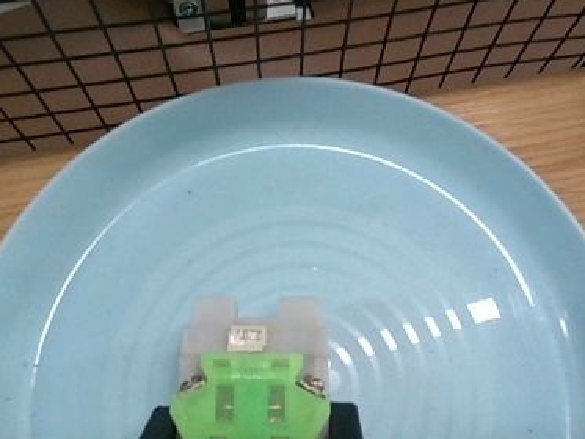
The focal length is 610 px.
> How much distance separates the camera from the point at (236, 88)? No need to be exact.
About 19 centimeters from the camera.
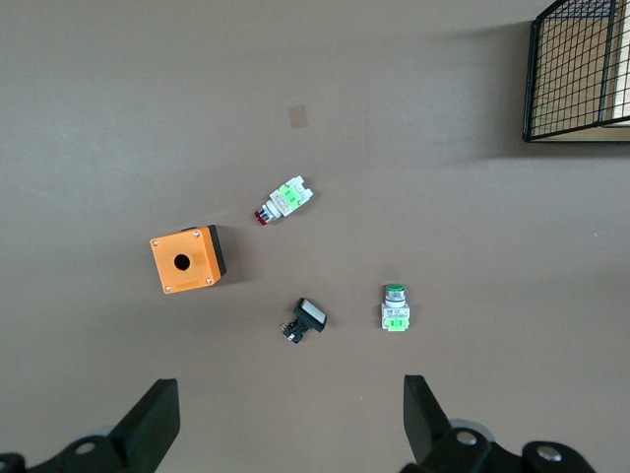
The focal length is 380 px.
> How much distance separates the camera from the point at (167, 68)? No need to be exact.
About 52 centimeters from the camera.
